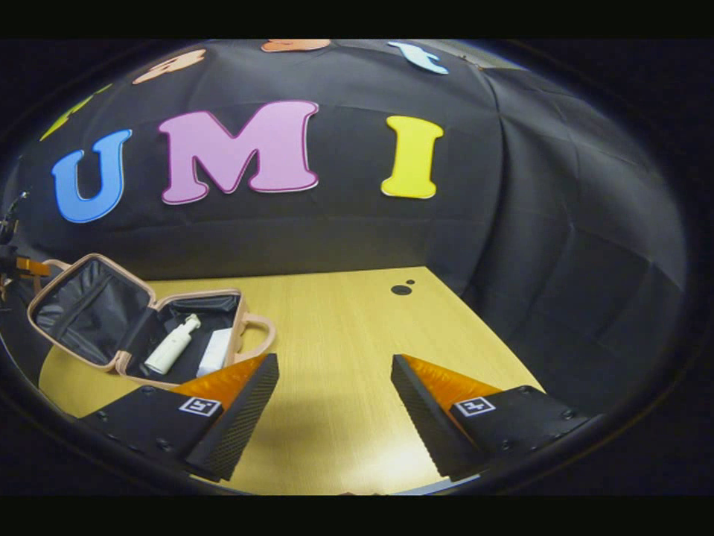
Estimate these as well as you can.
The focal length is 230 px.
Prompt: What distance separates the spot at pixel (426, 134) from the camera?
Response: 45.0 centimeters

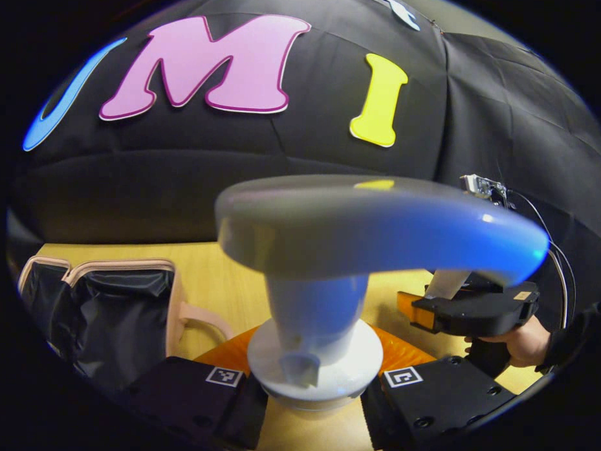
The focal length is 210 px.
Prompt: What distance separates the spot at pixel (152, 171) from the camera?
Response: 31.4 centimeters

